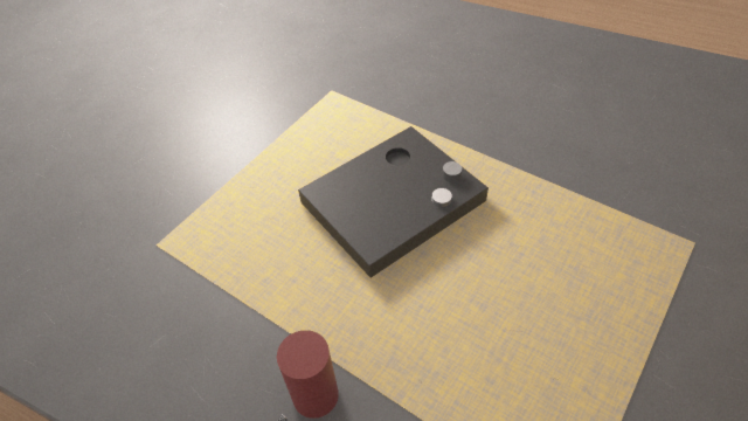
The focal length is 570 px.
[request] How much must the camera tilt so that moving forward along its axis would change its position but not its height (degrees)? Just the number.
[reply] 50
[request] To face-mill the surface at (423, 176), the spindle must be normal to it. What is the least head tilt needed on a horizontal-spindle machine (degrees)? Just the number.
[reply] 90
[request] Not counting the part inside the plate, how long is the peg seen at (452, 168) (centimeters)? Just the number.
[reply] 1.1
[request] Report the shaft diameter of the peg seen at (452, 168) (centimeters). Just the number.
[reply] 1.8
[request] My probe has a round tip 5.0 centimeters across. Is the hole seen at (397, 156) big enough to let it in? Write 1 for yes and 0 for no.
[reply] 0
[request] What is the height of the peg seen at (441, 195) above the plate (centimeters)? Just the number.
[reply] 0.6
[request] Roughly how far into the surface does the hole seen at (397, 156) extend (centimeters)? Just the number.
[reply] 0.6
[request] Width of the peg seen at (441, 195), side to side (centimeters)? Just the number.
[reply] 1.8
